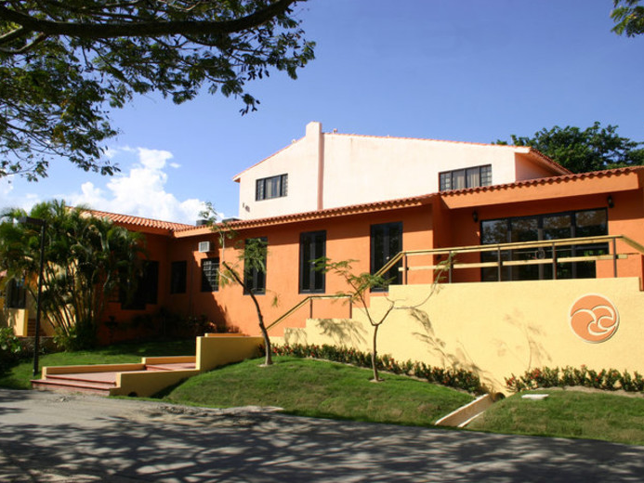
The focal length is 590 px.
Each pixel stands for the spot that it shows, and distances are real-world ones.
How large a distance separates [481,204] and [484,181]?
9.22m

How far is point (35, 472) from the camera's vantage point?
242 inches

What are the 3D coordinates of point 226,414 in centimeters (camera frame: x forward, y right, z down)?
(967, -158, 286)

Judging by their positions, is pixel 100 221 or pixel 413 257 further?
pixel 100 221

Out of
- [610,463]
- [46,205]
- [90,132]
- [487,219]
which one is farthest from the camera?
[46,205]

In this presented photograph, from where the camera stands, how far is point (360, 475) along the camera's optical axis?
5939mm

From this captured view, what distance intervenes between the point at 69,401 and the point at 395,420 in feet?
21.9

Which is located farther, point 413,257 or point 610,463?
point 413,257

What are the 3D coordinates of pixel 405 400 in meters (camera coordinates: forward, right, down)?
(11.36, 1.61, 3.08)

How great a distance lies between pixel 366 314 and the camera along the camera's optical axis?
14.4 m

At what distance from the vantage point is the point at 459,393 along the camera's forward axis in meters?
12.2

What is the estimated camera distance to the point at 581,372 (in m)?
11.3

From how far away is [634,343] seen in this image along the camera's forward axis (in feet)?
35.6

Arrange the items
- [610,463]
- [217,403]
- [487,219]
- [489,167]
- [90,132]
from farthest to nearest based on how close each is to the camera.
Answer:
1. [489,167]
2. [487,219]
3. [217,403]
4. [90,132]
5. [610,463]

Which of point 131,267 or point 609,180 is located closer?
point 609,180

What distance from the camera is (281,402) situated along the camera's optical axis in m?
12.1

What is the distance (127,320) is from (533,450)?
1733cm

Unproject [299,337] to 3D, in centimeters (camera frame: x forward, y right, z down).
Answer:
(1595, -61, 261)

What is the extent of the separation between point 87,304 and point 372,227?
9820 millimetres

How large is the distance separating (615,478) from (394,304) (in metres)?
8.64

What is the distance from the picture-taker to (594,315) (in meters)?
11.4

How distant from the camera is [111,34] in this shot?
6.96m

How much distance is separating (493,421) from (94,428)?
20.5 feet
